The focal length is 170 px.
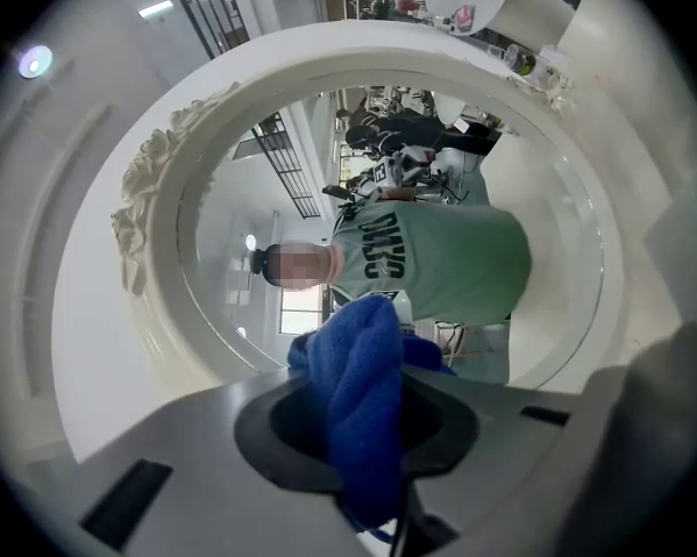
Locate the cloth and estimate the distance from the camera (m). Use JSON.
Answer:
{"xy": [363, 373], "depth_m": 0.074}

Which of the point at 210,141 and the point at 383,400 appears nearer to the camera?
the point at 383,400

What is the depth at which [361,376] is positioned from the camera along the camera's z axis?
0.241ft

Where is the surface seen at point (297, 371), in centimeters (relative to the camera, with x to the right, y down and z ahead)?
(-2.8, 5.2, 9.0)

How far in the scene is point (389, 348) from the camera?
8.3 cm

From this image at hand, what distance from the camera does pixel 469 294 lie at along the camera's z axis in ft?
1.600

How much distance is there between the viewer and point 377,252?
543mm

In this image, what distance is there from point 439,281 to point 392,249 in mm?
172

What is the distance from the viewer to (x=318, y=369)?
0.084 metres

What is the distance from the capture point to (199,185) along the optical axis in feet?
0.547

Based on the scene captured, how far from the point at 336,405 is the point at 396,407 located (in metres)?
0.026

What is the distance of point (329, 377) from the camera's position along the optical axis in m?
0.078

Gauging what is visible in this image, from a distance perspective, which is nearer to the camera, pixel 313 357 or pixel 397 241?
pixel 313 357

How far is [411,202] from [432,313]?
385 millimetres

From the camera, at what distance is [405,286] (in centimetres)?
50.9

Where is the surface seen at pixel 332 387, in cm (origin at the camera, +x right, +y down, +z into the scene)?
(-0.8, 5.2, 7.6)

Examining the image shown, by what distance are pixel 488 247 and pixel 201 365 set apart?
662 millimetres

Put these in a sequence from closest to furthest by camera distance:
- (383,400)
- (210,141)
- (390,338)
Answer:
1. (383,400)
2. (390,338)
3. (210,141)
